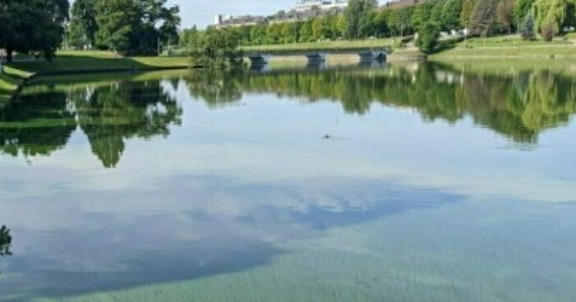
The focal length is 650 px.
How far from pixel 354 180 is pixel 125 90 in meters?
37.1

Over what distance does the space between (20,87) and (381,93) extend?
2869 cm

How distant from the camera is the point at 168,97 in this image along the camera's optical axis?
43.7 meters

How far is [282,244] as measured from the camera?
444 inches

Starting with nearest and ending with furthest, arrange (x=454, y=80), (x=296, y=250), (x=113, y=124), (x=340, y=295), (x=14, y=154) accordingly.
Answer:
1. (x=340, y=295)
2. (x=296, y=250)
3. (x=14, y=154)
4. (x=113, y=124)
5. (x=454, y=80)

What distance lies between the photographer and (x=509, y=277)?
32.7 ft

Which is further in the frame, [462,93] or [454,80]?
[454,80]

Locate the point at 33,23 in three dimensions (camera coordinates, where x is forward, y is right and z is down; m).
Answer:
(71.07, -28.71, -14.40)

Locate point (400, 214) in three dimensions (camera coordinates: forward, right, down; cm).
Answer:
(1331, 219, 125)

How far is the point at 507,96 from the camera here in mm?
40840

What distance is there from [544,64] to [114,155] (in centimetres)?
7159

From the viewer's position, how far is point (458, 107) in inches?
1369

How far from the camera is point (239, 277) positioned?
9.62 meters

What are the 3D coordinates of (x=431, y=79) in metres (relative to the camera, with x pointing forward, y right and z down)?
(59.34, 12.47, -6.33)

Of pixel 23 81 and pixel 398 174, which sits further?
pixel 23 81

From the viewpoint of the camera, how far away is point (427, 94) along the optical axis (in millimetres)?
42917

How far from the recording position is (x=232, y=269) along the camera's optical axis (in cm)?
991

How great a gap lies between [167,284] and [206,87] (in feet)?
151

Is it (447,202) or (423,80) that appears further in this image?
(423,80)

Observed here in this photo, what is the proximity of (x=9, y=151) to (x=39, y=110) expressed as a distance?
49.0 feet

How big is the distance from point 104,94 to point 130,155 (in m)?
27.5

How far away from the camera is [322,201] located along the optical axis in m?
14.3

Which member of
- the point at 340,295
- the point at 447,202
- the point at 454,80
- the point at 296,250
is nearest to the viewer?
the point at 340,295
